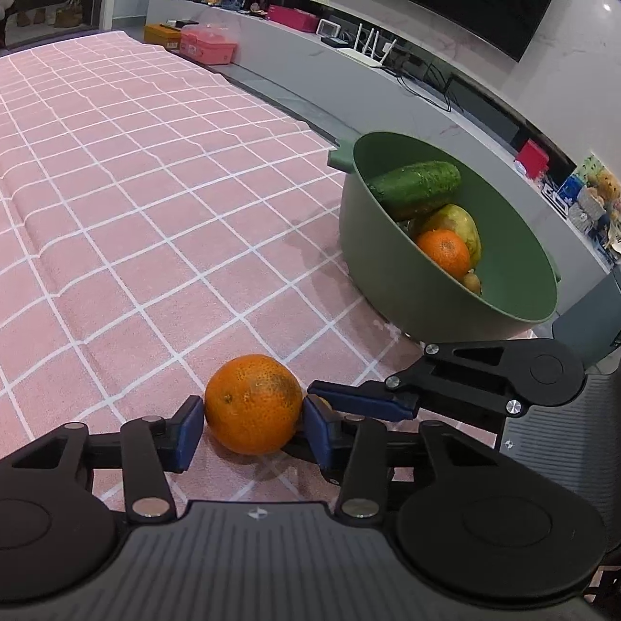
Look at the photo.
Planning a pinch grasp: is the orange narrower than the 10 cm finger gap? Answer yes or no.
Yes.
Which is closer to where the photo was taken from, the orange or the green bowl?
The orange.
I'm wondering how far the cucumber at (415,184) is from the yellow-green fruit at (458,221). Use cm.
Around 7.2 cm.
Need to know the nearer one: the pink checked tablecloth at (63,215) or the grey ledge.
The pink checked tablecloth.
What's the length of the vector from the orange at (253,404) to the pink checked tablecloth, in cm?
Around 20.1 cm.
